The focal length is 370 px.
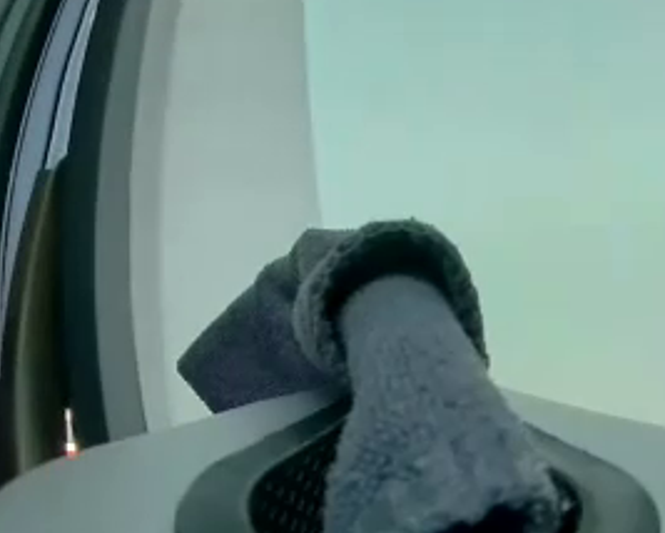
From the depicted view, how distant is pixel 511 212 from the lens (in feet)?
0.596

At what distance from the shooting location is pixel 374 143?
0.591 ft

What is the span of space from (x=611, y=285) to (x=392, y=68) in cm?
18.0

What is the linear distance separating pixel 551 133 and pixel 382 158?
109 millimetres

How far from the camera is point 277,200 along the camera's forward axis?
170 millimetres

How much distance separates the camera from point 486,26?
7.54 inches

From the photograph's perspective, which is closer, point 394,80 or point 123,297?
point 123,297

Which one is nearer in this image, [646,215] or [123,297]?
[123,297]

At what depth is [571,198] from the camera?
0.613ft

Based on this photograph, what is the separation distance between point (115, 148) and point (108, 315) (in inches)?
2.45

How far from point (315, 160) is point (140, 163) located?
0.260 feet

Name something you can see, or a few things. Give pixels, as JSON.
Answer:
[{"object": "rolled grey cloth", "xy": [399, 399]}]

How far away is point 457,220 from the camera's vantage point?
0.180 m

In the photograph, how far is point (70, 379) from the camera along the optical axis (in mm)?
126

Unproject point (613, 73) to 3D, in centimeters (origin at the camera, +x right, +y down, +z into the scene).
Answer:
(19.9, -13.4, 19.7)

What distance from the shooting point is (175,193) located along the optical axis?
159mm

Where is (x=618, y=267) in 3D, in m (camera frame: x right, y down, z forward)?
(0.168, 0.007, 0.185)
